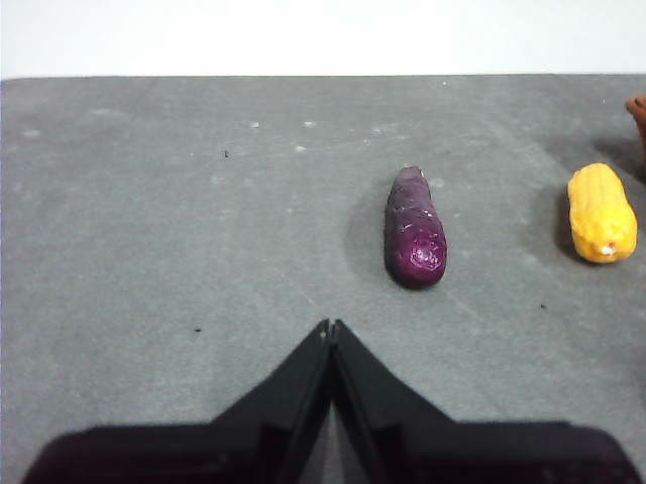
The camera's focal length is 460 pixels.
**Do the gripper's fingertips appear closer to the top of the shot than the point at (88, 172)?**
no

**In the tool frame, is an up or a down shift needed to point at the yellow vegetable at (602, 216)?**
down

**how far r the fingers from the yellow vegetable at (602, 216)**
27.2 centimetres

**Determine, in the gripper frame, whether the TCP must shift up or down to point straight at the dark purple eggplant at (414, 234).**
down

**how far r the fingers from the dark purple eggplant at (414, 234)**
17.8 centimetres

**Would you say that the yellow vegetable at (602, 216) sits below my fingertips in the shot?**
no

